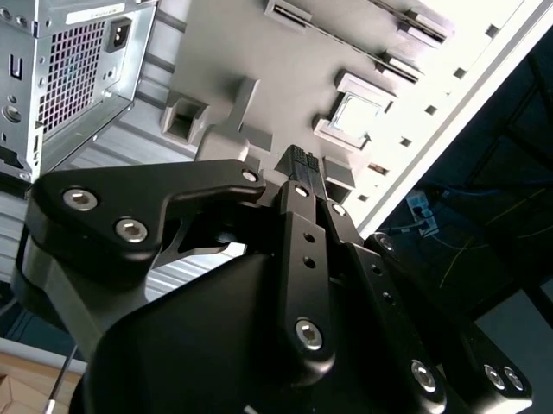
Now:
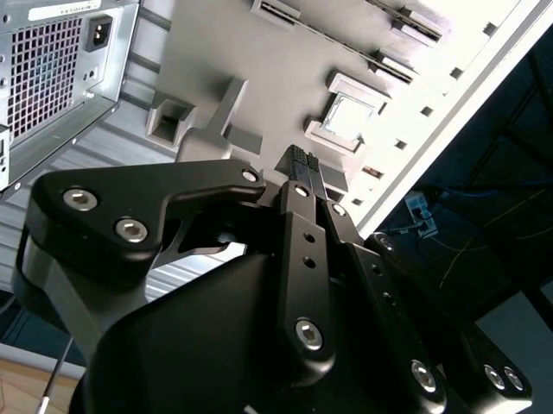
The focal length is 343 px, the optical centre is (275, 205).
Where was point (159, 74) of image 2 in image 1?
[173, 74]
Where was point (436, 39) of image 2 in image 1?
[441, 40]
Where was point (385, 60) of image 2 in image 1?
[392, 61]
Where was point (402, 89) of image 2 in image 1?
[407, 88]
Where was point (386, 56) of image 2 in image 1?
[393, 57]
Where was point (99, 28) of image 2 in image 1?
[119, 29]
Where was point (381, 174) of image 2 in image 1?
[386, 171]
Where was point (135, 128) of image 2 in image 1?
[150, 126]
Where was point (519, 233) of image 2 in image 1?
[520, 232]
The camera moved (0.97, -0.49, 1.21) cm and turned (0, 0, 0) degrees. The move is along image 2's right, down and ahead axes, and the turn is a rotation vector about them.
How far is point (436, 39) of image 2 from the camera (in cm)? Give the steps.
In image 1: (441, 40)
Lens distortion: small
With the camera's turn undone = (441, 40) rotated by (0, 0, 0) degrees = (441, 40)
Parallax in x = 441 - 436 = 5 px, too small to triangulate
Depth by eye ≈ 26.5 cm
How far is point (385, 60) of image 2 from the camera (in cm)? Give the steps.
In image 1: (392, 61)
Lens distortion: small
With the camera's turn undone = (392, 61) rotated by (0, 0, 0) degrees = (392, 61)
Parallax in x = 392 - 385 = 7 px, too small to triangulate
Depth by eye ≈ 27.7 cm
